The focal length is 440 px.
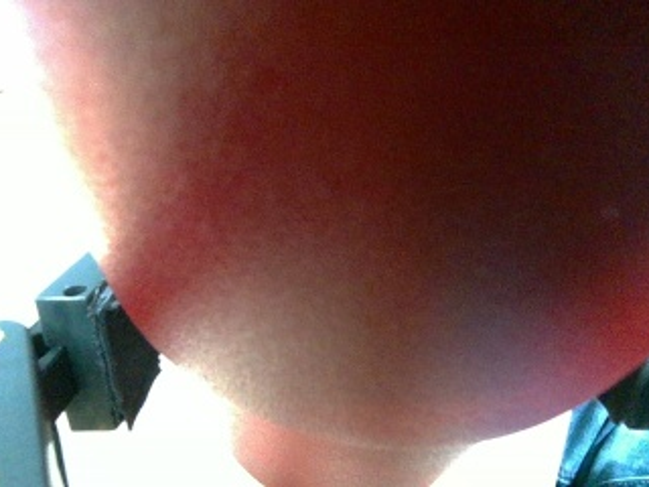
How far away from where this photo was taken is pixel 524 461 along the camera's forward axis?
0.360 ft

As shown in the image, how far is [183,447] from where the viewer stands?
4.19 inches

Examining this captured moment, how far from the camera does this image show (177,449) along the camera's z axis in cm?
10.6

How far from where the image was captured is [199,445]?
0.107 meters

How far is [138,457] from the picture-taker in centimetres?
10.4

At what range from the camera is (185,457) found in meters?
0.105

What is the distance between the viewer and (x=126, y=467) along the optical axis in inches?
4.03

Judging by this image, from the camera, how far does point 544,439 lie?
114 mm

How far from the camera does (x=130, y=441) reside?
0.348ft
